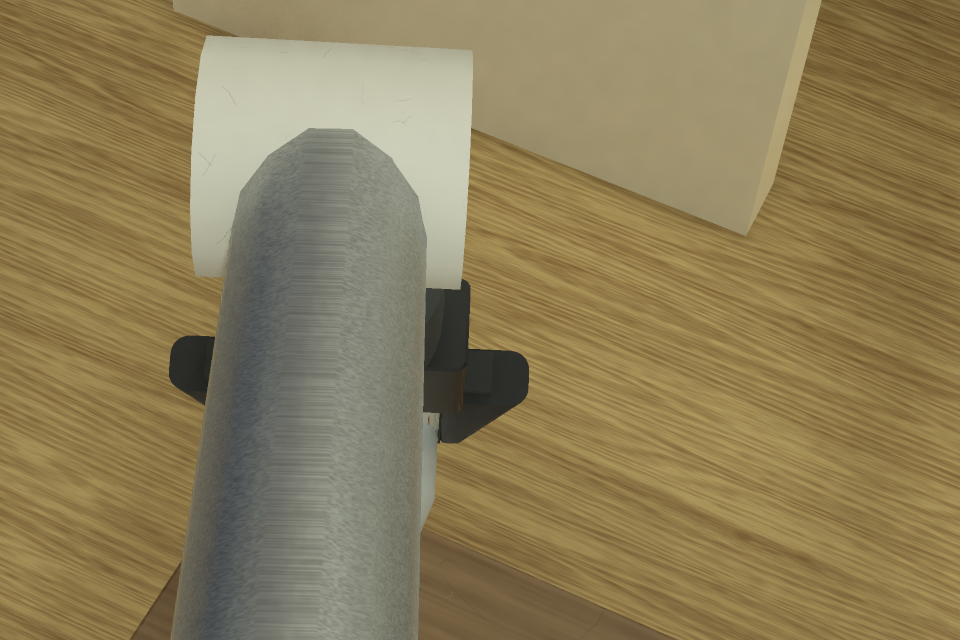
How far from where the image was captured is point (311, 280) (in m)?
0.433

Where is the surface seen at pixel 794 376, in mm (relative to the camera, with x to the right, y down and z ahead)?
(310, 56, 2051)

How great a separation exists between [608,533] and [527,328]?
24.5 centimetres

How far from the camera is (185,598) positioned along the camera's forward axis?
0.375 meters

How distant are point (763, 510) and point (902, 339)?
26.0 centimetres

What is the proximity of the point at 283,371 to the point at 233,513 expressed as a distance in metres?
0.038

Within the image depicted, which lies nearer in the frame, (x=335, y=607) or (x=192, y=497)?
(x=335, y=607)

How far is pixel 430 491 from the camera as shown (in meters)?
0.730

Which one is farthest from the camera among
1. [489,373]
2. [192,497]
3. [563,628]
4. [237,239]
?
[563,628]

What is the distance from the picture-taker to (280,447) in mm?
392

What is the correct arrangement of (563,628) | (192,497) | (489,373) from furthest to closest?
1. (563,628)
2. (489,373)
3. (192,497)

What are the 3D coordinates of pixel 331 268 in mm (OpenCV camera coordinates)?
(-31, -11, 436)

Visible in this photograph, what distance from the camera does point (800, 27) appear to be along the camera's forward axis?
1915 millimetres

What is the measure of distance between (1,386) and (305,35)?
51.5 cm

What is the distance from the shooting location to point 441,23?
6.951 ft

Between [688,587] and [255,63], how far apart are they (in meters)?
1.467

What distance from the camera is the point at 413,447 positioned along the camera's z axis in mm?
414

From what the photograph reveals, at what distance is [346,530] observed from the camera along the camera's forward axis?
14.86 inches

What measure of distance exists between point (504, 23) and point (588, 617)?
45.80 inches

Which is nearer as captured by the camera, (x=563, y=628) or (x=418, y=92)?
(x=418, y=92)

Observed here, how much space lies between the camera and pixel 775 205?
218.3cm

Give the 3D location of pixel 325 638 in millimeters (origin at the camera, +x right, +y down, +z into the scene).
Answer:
(-26, 54, 355)
